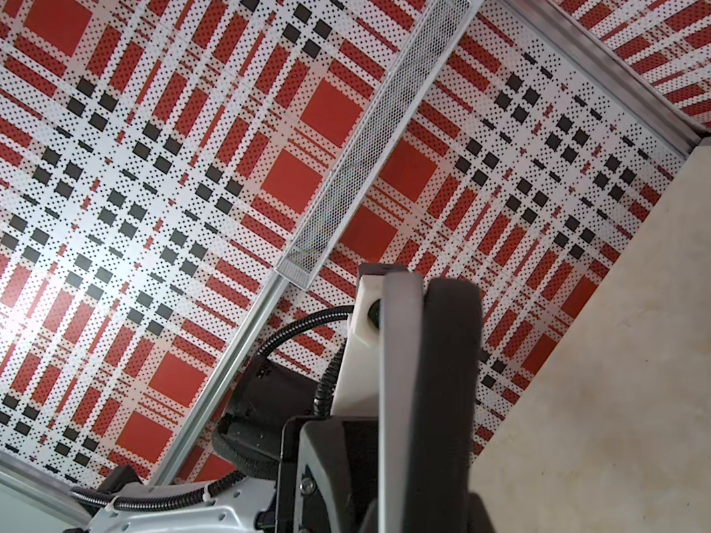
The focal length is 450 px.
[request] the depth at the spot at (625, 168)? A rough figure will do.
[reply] I'd say 680 mm.
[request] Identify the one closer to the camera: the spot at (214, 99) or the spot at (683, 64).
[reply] The spot at (683, 64) is closest.
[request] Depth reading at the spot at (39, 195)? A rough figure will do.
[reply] Around 745 mm.
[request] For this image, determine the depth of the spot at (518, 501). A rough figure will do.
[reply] Depth: 565 mm.
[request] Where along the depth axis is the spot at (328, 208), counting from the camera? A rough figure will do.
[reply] Looks like 682 mm.
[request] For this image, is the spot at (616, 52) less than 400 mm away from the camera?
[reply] no
